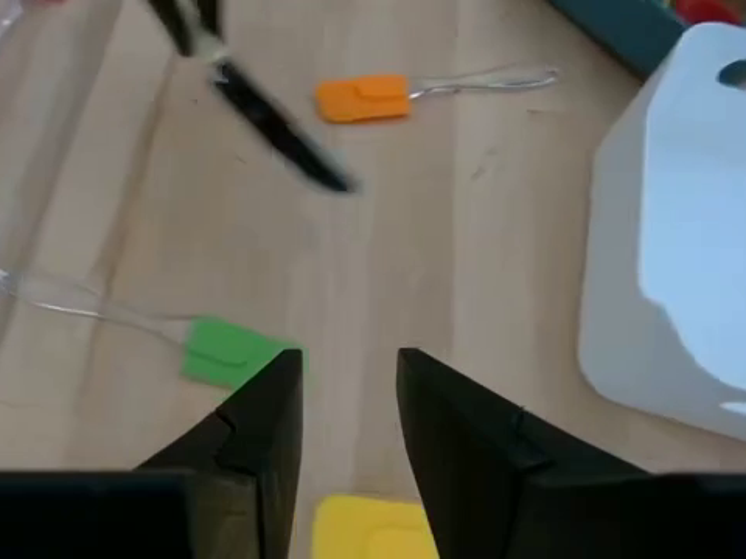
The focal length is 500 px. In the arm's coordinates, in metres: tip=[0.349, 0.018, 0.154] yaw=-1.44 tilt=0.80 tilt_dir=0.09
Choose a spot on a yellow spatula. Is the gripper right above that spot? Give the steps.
Yellow spatula: at (373, 527)
Spot straight below the gripper: (309, 450)
Error right in the picture ≈ 0.029 m
Error up in the picture ≈ -0.034 m
Picture right, in the arm's axes = (cos(yaw), sin(yaw)) = (cos(-1.44), sin(-1.44)) = (0.130, -0.991)
Picture up, in the arm's axes = (-sin(yaw), cos(yaw)) = (0.991, 0.130)
Move = error right × picture right + error up × picture up = 0.029 × (0.130, -0.991) + (-0.034) × (0.991, 0.130) = (-0.030, -0.033) m
Target = tip + move = (0.349, 0.018) + (-0.030, -0.033) = (0.319, -0.015) m
Distance to move = √((-0.030)² + (-0.033)²) = 0.045 m
Lined up (within 0.02 m)? 0.045 ≥ 0.02, so no
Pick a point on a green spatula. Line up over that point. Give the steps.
Green spatula: at (223, 348)
Spot straight below the gripper: (309, 450)
Error right in the picture ≈ -0.045 m
Error up in the picture ≈ 0.050 m
Picture right, in the arm's axes = (cos(yaw), sin(yaw)) = (cos(-1.44), sin(-1.44)) = (0.130, -0.991)
Picture up, in the arm's axes = (-sin(yaw), cos(yaw)) = (0.991, 0.130)
Move = error right × picture right + error up × picture up = -0.045 × (0.130, -0.991) + 0.050 × (0.991, 0.130) = (0.044, 0.051) m
Target = tip + move = (0.349, 0.018) + (0.044, 0.051) = (0.393, 0.069) m
Distance to move = √(0.044² + 0.051²) = 0.067 m
Lined up before moving (within 0.02 m)? 0.067 ≥ 0.02, so no
